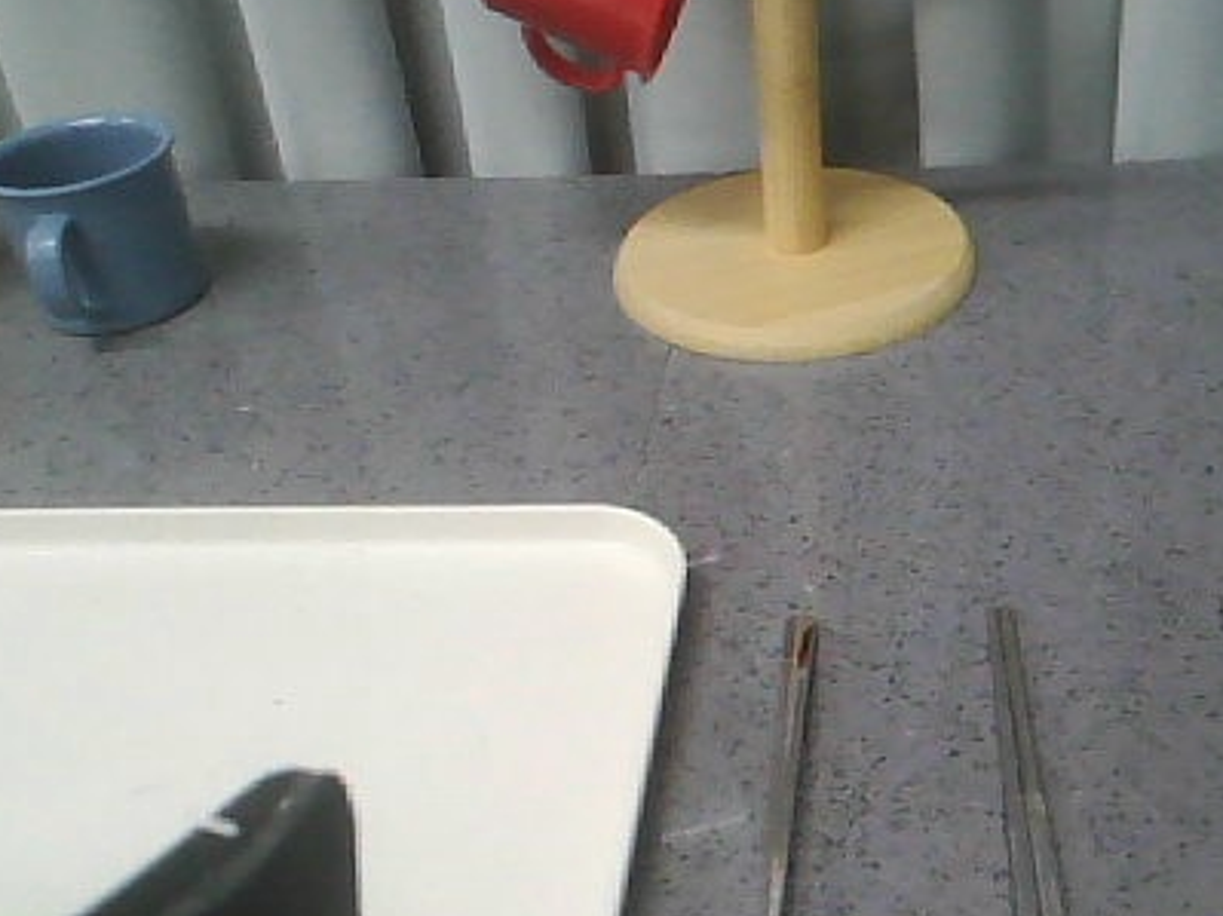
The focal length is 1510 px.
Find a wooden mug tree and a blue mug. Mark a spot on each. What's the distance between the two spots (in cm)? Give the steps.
Wooden mug tree: pixel (789, 261), depth ≈ 61.0 cm
Blue mug: pixel (87, 191), depth ≈ 57.6 cm
Offset across the image ≈ 26.6 cm
Depth offset = 61.0 − 57.6 = 3.4 cm
Straight-line distance = √(offset across the image² + depth offset²) = √(26.6² + 3.4²) = 26.8 cm
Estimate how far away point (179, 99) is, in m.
0.72
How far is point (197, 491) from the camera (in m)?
0.52
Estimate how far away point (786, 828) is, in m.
0.39
